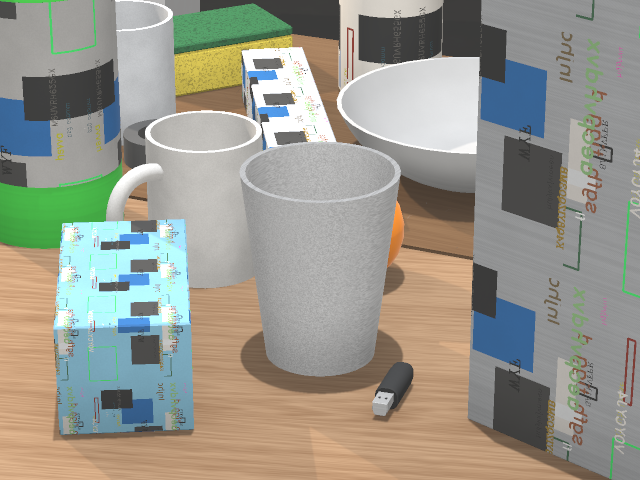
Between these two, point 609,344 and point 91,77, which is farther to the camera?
point 91,77

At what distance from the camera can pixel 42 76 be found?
1.197m

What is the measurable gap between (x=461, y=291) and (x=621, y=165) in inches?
10.62

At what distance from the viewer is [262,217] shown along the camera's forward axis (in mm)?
1057

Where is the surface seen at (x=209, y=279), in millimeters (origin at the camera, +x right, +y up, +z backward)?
(-64, -23, -1190)

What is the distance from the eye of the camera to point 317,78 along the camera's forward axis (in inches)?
59.58

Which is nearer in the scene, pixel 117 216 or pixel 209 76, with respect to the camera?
pixel 117 216

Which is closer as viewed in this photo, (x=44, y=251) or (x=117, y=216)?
(x=117, y=216)

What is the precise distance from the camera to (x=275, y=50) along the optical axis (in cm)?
145.9

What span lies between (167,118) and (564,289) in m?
0.323

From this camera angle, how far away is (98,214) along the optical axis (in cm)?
124.8

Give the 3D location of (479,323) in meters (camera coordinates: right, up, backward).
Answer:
(0.079, -0.042, -1.024)

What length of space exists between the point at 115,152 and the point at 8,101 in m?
0.078

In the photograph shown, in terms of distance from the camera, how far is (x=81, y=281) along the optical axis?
1059 mm

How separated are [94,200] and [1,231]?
6.0 centimetres

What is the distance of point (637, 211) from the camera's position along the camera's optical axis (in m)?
0.934

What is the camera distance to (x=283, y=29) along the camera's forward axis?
58.97 inches

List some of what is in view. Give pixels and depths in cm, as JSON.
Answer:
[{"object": "cup", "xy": [320, 250], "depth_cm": 105.2}, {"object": "plug", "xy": [392, 388], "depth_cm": 105.5}]
